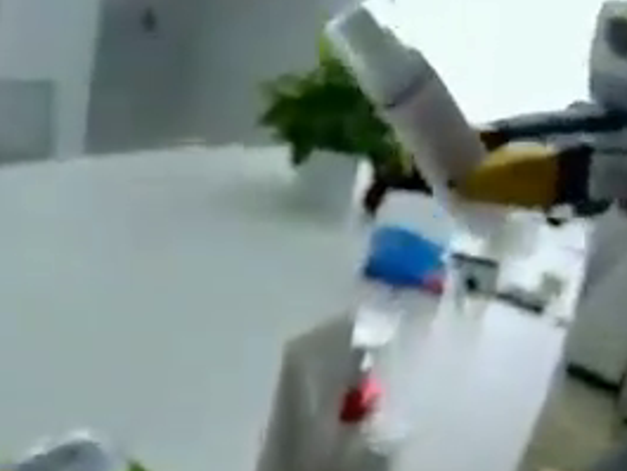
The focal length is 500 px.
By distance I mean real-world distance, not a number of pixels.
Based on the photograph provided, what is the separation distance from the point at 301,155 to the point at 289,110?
4.66 inches

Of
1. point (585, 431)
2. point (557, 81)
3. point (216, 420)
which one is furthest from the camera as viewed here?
point (557, 81)

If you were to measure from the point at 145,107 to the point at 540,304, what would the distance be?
114.58 inches

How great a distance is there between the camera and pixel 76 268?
1.976 feet

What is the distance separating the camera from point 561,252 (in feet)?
3.82

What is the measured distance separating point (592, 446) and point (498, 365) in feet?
4.78

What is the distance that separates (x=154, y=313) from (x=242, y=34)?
2503mm

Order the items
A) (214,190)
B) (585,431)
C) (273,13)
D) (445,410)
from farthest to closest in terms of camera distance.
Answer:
(273,13)
(585,431)
(214,190)
(445,410)

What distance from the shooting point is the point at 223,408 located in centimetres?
41.3

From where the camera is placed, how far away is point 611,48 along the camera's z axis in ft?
0.76

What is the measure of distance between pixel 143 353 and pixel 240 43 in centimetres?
257.7

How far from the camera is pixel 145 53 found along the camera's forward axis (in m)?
3.02

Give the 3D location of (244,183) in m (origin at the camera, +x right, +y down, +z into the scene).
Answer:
(-0.163, -0.126, 1.203)

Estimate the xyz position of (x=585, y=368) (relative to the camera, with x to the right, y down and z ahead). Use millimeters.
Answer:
(1296, 589, 2061)

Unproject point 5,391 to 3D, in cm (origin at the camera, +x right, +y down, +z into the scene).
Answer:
(-26.0, 13.1, 35.6)

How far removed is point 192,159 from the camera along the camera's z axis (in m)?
1.37

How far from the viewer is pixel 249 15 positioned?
104.58 inches

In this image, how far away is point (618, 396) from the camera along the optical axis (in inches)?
74.46

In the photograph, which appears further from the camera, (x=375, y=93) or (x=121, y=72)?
(x=121, y=72)

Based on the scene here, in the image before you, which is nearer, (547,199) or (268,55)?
(547,199)

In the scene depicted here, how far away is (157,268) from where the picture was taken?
2.145 feet

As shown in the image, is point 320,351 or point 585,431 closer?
point 320,351

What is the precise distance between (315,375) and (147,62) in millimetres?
3249
